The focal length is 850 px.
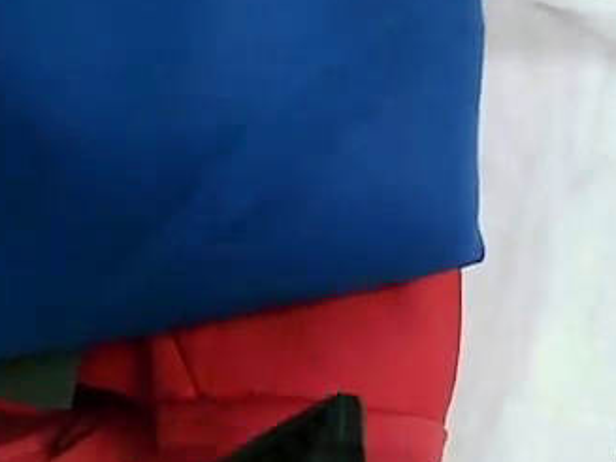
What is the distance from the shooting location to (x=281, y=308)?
15.5 cm

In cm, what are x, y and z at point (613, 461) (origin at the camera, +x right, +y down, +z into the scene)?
(7.5, 5.7, 19.9)

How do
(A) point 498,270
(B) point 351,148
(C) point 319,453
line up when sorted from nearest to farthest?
(C) point 319,453 < (B) point 351,148 < (A) point 498,270

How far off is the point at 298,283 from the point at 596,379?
0.299 feet

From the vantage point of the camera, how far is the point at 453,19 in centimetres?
14.8

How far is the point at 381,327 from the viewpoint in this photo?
0.155m

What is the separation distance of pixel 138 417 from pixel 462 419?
7.5cm

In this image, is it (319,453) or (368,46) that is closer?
(319,453)

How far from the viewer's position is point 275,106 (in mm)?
143

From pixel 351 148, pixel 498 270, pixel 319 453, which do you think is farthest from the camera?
pixel 498 270

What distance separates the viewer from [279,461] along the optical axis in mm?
115

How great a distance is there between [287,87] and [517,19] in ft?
0.258

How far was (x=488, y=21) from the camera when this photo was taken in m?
0.197

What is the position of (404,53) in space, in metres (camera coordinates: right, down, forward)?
(0.016, -0.030, 0.146)

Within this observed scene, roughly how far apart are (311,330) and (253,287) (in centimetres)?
1.4

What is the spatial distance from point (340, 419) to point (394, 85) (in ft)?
0.188

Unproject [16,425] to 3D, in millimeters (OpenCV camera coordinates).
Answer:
(-57, 38, 174)

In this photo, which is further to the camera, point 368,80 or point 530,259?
point 530,259

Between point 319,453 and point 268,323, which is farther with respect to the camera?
point 268,323

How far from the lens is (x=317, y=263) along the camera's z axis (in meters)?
0.148

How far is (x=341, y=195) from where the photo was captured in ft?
0.474

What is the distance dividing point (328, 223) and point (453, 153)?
25mm

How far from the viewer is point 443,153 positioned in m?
0.148
